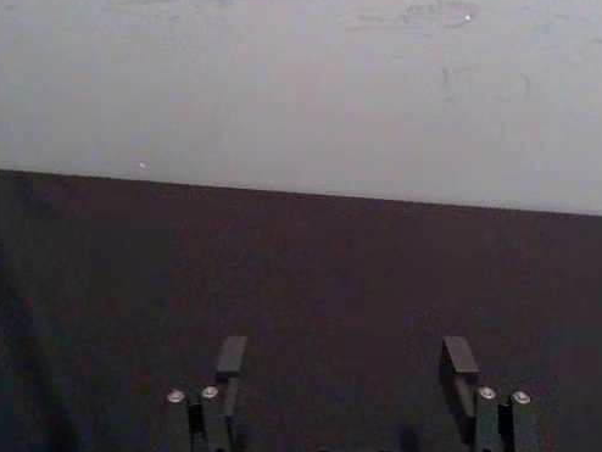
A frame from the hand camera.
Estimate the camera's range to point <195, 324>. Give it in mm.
Approx. 290 mm.
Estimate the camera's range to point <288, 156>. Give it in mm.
Approx. 405 mm.
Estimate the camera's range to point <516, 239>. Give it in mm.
Approx. 359 mm.
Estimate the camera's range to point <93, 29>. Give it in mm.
Approx. 367 mm.
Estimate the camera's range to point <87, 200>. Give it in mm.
Approx. 397 mm.
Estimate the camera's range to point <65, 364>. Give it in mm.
Approx. 268 mm.
